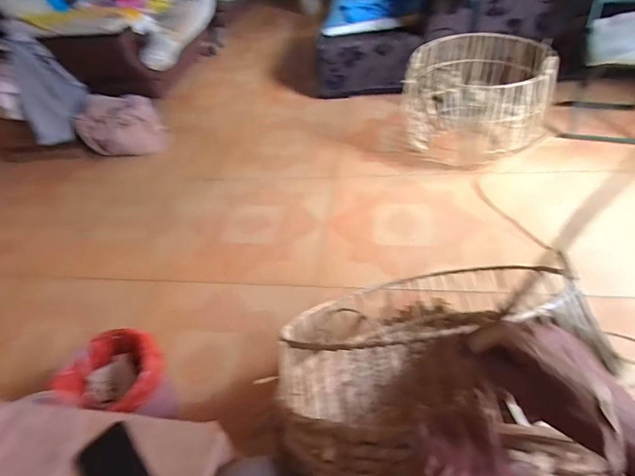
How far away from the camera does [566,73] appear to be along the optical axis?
1781mm

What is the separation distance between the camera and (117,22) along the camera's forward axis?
1802mm

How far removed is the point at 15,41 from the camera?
1776mm

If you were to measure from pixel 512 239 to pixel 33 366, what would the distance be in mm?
1546

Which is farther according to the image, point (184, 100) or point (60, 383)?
point (184, 100)

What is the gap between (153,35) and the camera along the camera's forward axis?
1.954 m

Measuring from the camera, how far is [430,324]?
893 millimetres

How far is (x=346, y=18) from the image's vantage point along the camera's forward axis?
2.085 m

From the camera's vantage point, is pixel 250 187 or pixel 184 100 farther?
pixel 184 100

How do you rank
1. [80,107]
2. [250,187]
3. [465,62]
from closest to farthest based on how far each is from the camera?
1. [250,187]
2. [465,62]
3. [80,107]

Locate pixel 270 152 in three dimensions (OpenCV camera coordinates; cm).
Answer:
(-23.0, -41.5, 181.4)

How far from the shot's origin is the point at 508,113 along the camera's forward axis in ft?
4.273

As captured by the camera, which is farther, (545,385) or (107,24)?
(107,24)

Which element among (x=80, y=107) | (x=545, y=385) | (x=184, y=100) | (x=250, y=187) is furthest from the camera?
(x=184, y=100)

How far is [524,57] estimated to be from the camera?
59.82 inches

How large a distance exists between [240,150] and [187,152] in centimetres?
26.6

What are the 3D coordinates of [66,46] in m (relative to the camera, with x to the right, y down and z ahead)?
(-1.273, -0.975, 1.891)

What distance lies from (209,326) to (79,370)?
1.214 feet

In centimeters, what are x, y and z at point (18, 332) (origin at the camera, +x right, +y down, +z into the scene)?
(-93.5, 29.4, 116.5)

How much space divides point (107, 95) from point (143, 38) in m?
0.369

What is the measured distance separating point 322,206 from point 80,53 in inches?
61.59

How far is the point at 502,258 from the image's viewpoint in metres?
1.323

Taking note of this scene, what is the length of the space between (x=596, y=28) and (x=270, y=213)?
157.5 cm
